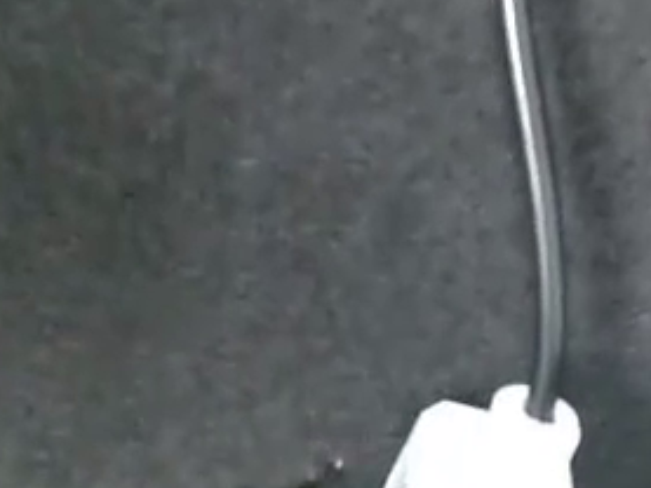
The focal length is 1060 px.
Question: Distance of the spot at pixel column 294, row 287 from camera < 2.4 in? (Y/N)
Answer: N

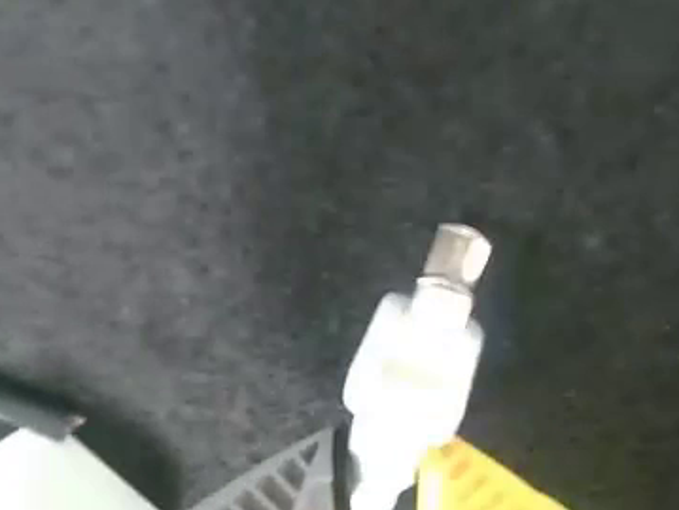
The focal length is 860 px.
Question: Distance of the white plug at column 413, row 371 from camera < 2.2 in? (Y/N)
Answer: N

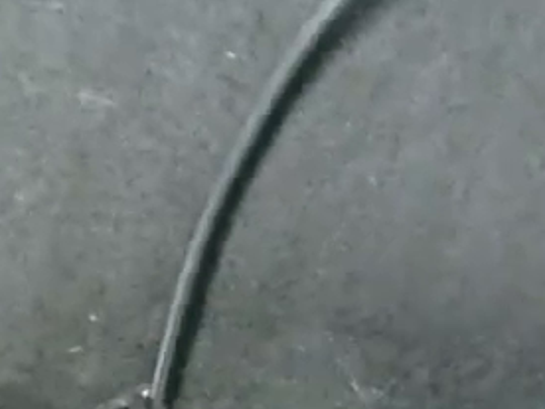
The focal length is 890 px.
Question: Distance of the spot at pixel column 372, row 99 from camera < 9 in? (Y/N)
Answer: Y

